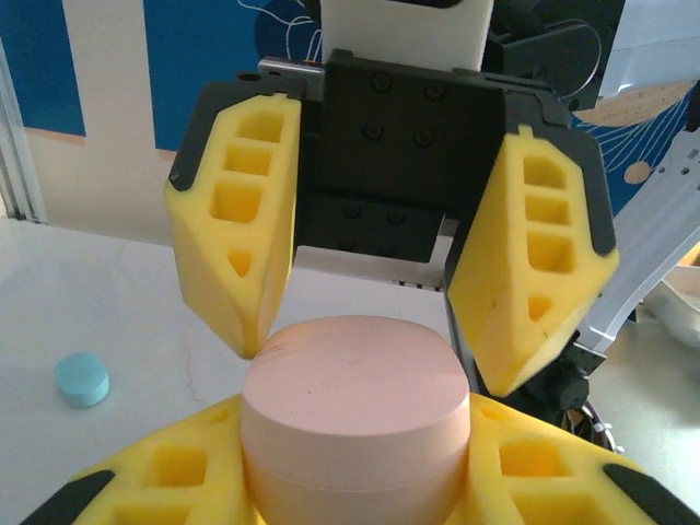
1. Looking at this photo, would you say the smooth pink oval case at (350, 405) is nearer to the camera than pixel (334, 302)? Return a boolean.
true
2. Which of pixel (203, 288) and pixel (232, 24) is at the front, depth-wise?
pixel (203, 288)
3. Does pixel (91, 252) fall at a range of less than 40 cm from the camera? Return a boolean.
false
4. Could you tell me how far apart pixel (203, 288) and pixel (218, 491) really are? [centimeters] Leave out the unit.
4
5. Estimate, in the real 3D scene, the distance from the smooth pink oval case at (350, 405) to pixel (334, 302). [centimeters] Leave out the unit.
54
